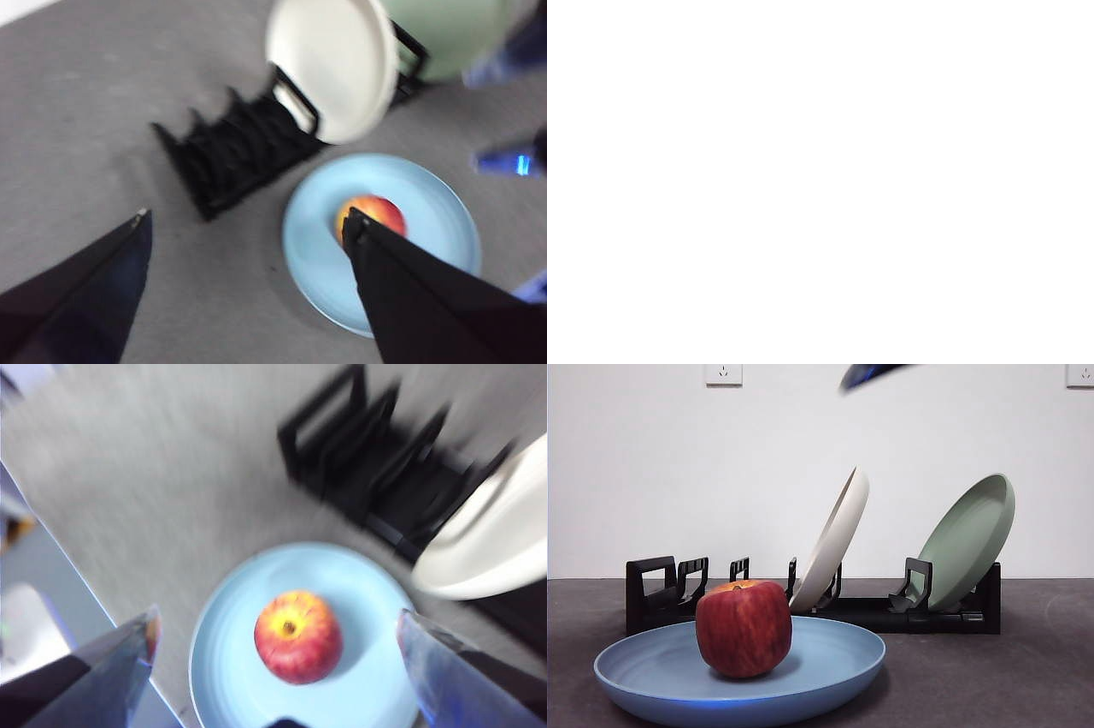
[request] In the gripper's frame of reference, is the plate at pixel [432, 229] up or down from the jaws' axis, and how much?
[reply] 7.7 in down.
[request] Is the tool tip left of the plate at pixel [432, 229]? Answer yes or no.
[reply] Yes.
